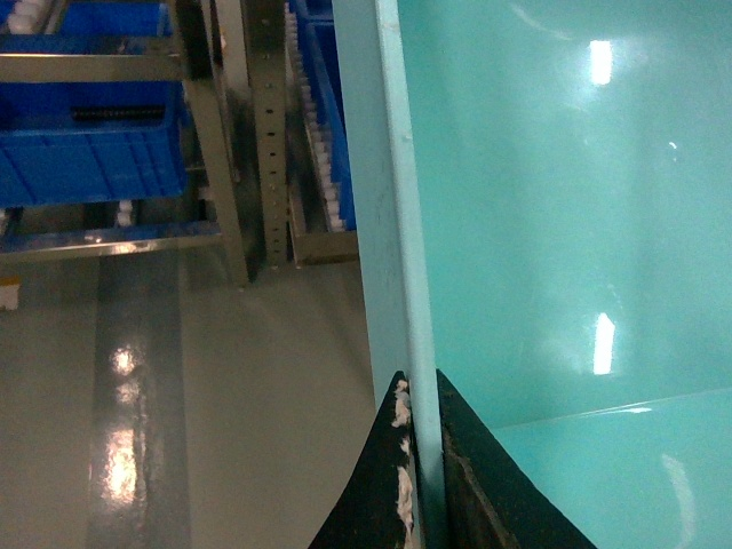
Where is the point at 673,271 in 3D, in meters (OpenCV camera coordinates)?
(0.135, -0.005, 0.205)

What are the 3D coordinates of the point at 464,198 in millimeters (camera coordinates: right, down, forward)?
(38, -35, 189)

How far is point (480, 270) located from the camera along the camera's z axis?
18.9cm

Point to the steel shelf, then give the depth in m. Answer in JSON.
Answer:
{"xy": [271, 149], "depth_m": 0.798}

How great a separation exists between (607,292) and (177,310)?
105.3 cm

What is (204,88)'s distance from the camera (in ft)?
2.078

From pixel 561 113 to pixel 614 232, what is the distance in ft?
0.187

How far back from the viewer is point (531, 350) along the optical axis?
0.627 feet

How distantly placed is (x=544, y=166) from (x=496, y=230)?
3.6cm

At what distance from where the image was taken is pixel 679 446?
0.181 meters

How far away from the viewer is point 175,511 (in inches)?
34.25

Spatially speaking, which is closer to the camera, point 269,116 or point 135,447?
point 269,116

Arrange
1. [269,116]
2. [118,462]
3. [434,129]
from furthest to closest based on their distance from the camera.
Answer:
[118,462] > [269,116] > [434,129]

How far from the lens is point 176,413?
0.956m

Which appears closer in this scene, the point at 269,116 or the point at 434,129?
the point at 434,129

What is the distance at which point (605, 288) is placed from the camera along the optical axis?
7.84 inches

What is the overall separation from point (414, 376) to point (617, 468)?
13.9 centimetres

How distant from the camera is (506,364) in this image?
18.9 cm
